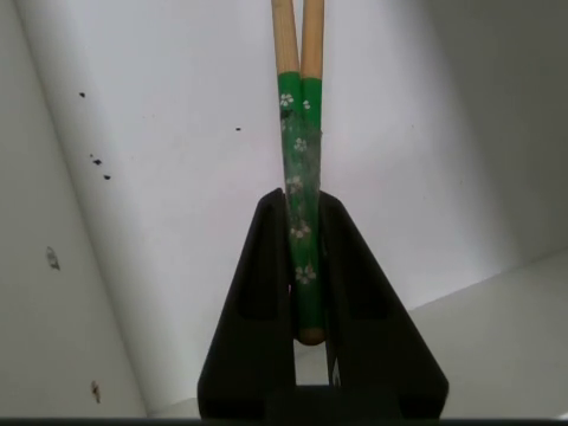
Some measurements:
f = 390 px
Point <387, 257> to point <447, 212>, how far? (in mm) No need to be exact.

~49 mm

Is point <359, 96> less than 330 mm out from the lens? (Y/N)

Y

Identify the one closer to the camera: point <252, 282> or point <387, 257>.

point <252, 282>

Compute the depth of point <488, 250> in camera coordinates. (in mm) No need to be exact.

~249 mm

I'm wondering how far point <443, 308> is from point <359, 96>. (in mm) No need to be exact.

~140 mm

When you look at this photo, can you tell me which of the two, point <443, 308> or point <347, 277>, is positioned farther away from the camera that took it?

point <443, 308>

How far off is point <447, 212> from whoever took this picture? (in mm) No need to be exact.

~249 mm

